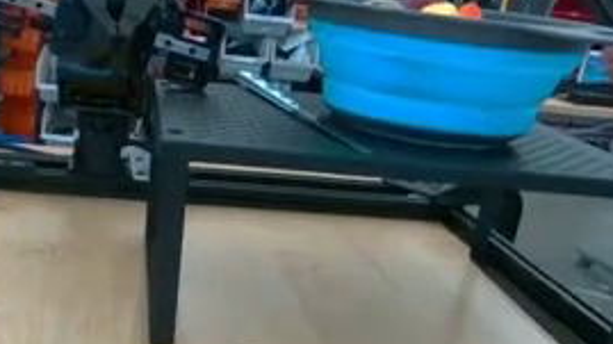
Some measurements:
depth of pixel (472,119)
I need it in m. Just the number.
0.491
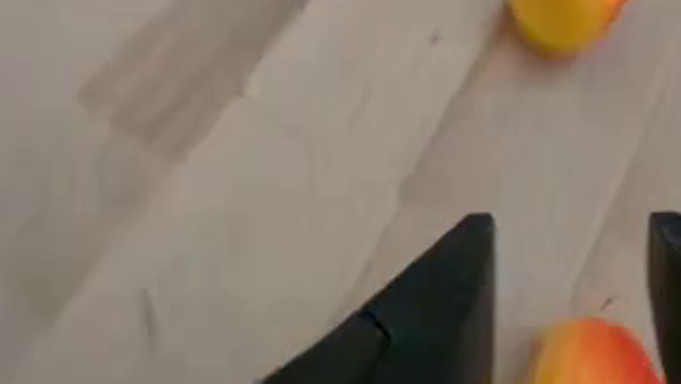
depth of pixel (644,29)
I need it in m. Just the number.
0.215
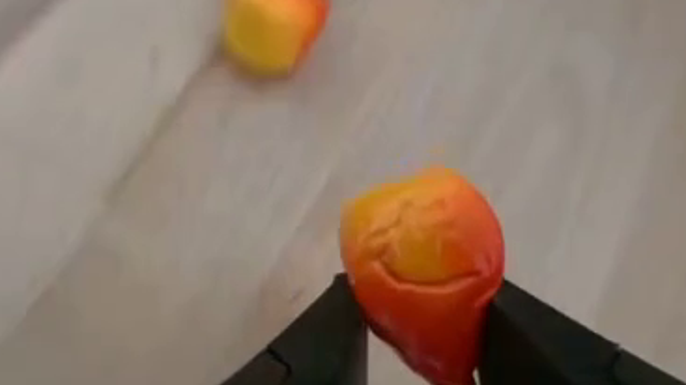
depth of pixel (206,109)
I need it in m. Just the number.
0.181
